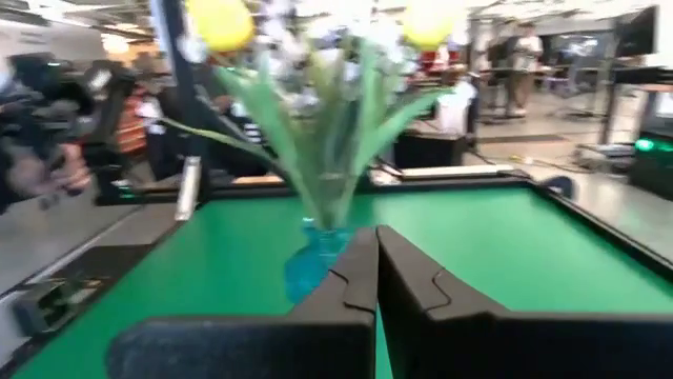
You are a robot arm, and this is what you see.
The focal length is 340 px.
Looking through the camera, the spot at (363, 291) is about 0.065 meters away.
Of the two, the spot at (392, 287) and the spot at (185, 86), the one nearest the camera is the spot at (392, 287).
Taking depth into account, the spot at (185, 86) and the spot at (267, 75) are 0.545 meters apart.
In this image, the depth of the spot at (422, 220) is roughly 0.612 meters.
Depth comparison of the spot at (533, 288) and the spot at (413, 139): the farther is the spot at (413, 139).
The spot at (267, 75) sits 0.251 meters from the camera.
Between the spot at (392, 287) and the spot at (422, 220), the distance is 0.552 meters.
